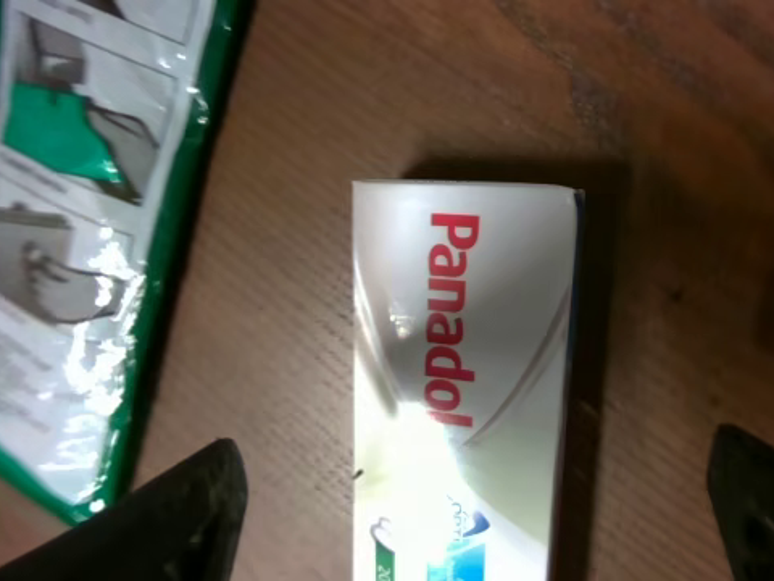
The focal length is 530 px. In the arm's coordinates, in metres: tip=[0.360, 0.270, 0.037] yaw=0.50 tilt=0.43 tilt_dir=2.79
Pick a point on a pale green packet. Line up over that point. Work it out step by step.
Pale green packet: pixel (91, 81)
Going straight down, the gripper lands at: (493, 434)
Offset right in the picture ≈ -0.117 m
Offset up in the picture ≈ 0.086 m
Picture right, in the arm's axes = (cos(yaw), sin(yaw)) = (cos(0.50), sin(0.50)) = (0.878, 0.479)
Picture up, in the arm's axes = (-sin(yaw), cos(yaw)) = (-0.479, 0.878)
Move = offset right × picture right + offset up × picture up = -0.117 × (0.878, 0.479) + 0.086 × (-0.479, 0.878) = (-0.144, 0.019) m
Goal = tip + move = (0.360, 0.270) + (-0.144, 0.019) = (0.216, 0.289) m
Length of the move = √((-0.144)² + 0.019²) = 0.145 m
Lined up to begin with (within 0.02 m)? 0.145 ≥ 0.02, so no
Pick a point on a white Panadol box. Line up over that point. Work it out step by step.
White Panadol box: pixel (463, 244)
Going straight down, the gripper lands at: (493, 434)
Offset right in the picture ≈ -0.007 m
Offset up in the picture ≈ 0.042 m
Picture right, in the arm's axes = (cos(yaw), sin(yaw)) = (cos(0.50), sin(0.50)) = (0.878, 0.479)
Picture up, in the arm's axes = (-sin(yaw), cos(yaw)) = (-0.479, 0.878)
Move = offset right × picture right + offset up × picture up = -0.007 × (0.878, 0.479) + 0.042 × (-0.479, 0.878) = (-0.026, 0.034) m
Goal = tip + move = (0.360, 0.270) + (-0.026, 0.034) = (0.334, 0.304) m
Length of the move = √((-0.026)² + 0.034²) = 0.043 m
Lined up to begin with (within 0.02 m)? 0.043 ≥ 0.02, so no
